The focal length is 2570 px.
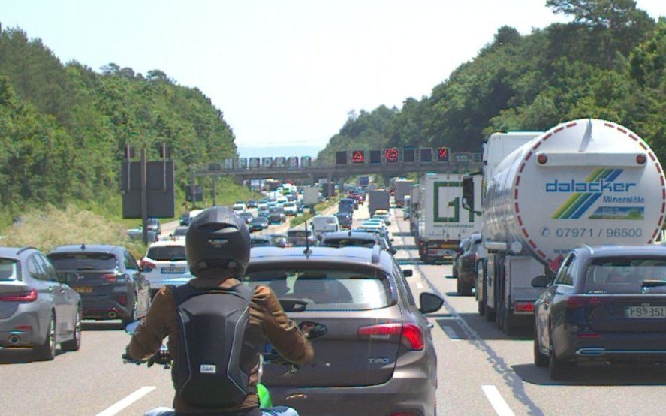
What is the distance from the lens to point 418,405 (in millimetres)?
16463

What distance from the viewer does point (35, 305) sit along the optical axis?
3162 cm

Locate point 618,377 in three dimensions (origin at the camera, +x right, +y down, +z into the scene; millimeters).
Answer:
(3164, 1859, 28394)

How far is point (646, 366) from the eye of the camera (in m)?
27.3

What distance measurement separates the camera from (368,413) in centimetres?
1639

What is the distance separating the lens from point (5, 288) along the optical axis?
1242 inches

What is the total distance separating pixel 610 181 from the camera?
38981mm

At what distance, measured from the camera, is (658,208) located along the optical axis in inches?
1537

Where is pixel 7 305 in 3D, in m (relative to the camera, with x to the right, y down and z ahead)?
(-3.97, 1.18, 31.50)

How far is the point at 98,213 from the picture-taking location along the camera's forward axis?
225ft

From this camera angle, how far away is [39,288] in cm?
3164
